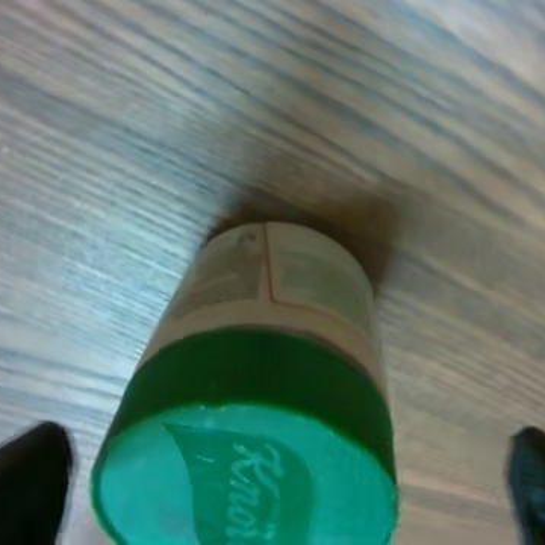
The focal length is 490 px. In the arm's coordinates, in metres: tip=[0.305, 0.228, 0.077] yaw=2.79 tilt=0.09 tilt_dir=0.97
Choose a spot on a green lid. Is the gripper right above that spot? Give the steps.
Green lid: pixel (249, 459)
Spot straight below the gripper: (298, 450)
Error right in the image ≈ -0.009 m
Error up in the image ≈ 0.005 m
Image right, in the arm's axes = (cos(yaw), sin(yaw)) = (cos(2.79), sin(2.79)) = (-0.939, 0.344)
Image up, in the arm's axes = (-sin(yaw), cos(yaw)) = (-0.344, -0.939)
Move = error right * image right + error up * image up = -0.009 * (-0.939, 0.344) + 0.005 * (-0.344, -0.939) = (0.007, -0.008) m
Goal = tip + move = (0.305, 0.228) + (0.007, -0.008) = (0.312, 0.220) m
Distance to move = sqrt(0.007^2 + (-0.008)^2) = 0.011 m
Lined up (within 0.02 m)? 0.011 < 0.02, so yes
